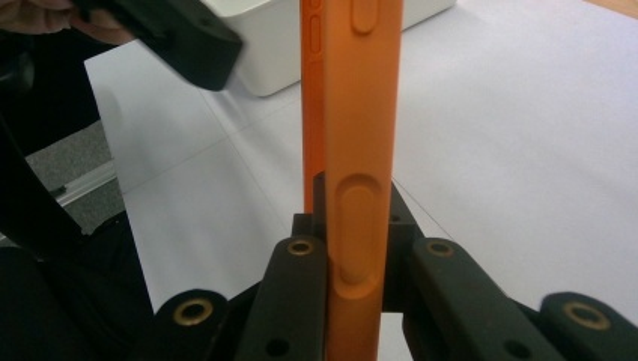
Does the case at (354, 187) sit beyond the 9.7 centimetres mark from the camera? nope
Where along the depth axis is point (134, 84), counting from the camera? 38.1 centimetres
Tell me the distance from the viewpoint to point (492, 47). 32.7 centimetres
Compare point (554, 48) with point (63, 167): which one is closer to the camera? point (554, 48)
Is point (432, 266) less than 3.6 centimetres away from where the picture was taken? nope
